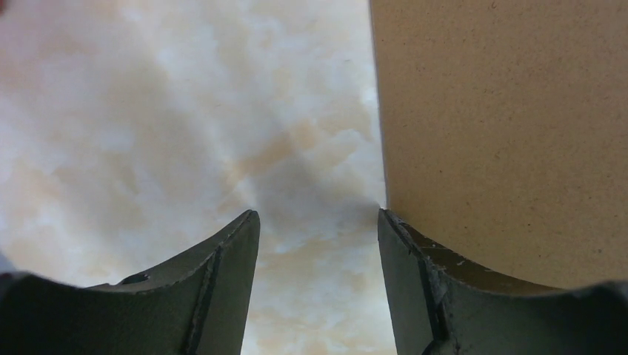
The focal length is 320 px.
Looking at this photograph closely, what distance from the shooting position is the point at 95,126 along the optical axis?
142mm

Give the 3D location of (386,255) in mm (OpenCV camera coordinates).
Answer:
(28, 33, 134)

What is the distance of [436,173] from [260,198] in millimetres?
80

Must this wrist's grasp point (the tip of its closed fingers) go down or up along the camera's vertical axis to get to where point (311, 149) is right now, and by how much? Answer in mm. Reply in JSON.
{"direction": "up", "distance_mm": 32}

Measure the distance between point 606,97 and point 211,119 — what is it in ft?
0.53

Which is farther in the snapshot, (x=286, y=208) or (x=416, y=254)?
(x=286, y=208)

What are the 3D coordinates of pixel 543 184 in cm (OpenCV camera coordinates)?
(9.9, 0.3, 14.0)

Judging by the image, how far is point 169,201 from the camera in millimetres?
151

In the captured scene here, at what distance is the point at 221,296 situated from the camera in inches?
3.62

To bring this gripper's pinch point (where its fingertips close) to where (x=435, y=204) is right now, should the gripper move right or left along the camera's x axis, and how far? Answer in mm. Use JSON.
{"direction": "right", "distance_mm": 53}

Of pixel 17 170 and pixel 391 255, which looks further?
pixel 17 170

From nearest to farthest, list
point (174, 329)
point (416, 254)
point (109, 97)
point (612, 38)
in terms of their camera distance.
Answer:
1. point (174, 329)
2. point (416, 254)
3. point (612, 38)
4. point (109, 97)

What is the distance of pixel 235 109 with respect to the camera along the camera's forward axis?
0.454ft

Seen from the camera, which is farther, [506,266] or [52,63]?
[506,266]

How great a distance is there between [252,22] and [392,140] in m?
0.08

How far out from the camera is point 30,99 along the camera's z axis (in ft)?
0.46

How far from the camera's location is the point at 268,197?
0.491 ft

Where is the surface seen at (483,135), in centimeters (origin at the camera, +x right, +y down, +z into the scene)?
(6.9, -1.7, 13.3)

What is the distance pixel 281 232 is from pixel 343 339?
70 millimetres

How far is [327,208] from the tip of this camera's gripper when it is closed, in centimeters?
0.6

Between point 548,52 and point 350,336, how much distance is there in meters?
0.16

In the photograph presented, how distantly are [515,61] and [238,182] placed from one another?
0.12 metres

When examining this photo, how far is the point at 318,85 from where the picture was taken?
5.30 inches

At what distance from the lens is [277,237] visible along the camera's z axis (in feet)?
0.51

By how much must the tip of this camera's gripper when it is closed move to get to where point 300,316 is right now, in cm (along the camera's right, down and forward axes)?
(-1.0, 5.4, 1.8)

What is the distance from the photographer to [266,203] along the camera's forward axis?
150 millimetres

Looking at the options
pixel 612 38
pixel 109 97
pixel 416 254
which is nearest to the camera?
pixel 416 254
